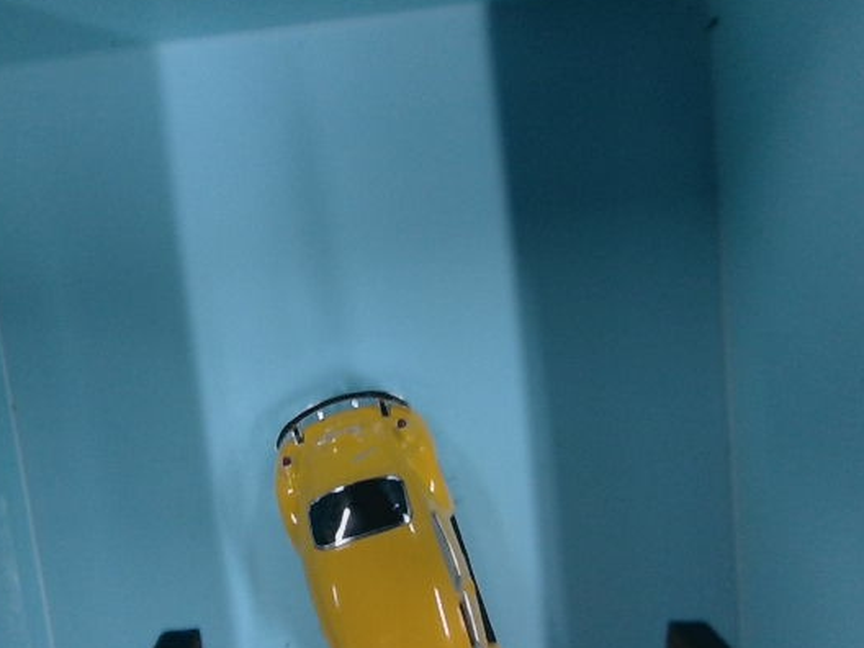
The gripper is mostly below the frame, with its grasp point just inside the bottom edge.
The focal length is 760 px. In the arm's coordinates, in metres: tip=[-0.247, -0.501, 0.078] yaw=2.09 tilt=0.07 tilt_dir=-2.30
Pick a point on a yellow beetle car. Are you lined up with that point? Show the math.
Yellow beetle car: at (360, 486)
Where the gripper would land: (422, 586)
Gap right in the picture ≈ -0.016 m
Gap up in the picture ≈ 0.025 m
Picture right, in the arm's axes = (cos(yaw), sin(yaw)) = (cos(2.09), sin(2.09)) = (-0.496, 0.868)
Picture up, in the arm's axes = (-sin(yaw), cos(yaw)) = (-0.868, -0.496)
Move = gap right · picture right + gap up · picture up = -0.016 · (-0.496, 0.868) + 0.025 · (-0.868, -0.496) = (-0.014, -0.026) m
Goal = tip + move = (-0.247, -0.501) + (-0.014, -0.026) = (-0.261, -0.527) m
Distance to move = √((-0.014)² + (-0.026)²) = 0.030 m
Lined up (within 0.02 m)? 0.030 ≥ 0.02, so no
